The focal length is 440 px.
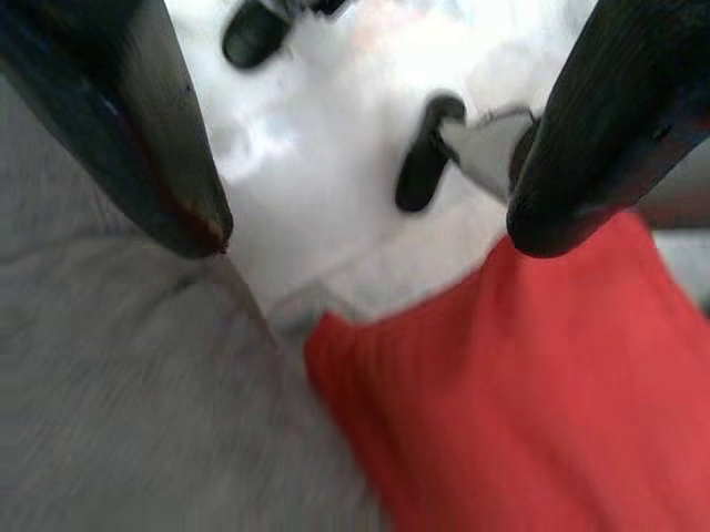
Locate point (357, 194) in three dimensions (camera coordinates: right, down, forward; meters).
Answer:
(0.000, -0.105, 0.665)

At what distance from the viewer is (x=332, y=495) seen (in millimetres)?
178

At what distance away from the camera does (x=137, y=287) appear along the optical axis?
0.176m

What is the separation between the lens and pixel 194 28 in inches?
22.01

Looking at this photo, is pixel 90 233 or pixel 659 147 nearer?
pixel 659 147

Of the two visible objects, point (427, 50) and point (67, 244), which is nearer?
point (67, 244)

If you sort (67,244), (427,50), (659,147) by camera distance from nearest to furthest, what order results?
1. (659,147)
2. (67,244)
3. (427,50)

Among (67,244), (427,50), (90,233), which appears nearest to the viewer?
(67,244)

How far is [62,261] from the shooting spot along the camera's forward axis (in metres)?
0.186

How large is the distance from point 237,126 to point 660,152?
597mm

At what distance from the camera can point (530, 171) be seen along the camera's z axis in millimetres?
86

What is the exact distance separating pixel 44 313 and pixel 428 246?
60.8 cm

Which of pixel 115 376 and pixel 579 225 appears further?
pixel 115 376

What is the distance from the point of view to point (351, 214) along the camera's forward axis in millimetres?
670

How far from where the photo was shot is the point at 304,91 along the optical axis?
605 mm

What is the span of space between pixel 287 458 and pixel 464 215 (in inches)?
24.16

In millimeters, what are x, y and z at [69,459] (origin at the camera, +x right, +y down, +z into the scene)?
(-94, 64, 142)

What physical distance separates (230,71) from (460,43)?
33.4 cm

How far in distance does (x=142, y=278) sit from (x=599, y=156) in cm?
17.1

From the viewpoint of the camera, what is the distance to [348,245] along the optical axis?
0.684 meters

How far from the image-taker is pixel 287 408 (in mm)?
181

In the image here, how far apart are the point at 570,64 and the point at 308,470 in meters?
0.163

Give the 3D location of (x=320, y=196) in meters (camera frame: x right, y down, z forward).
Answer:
(-0.056, -0.099, 0.651)
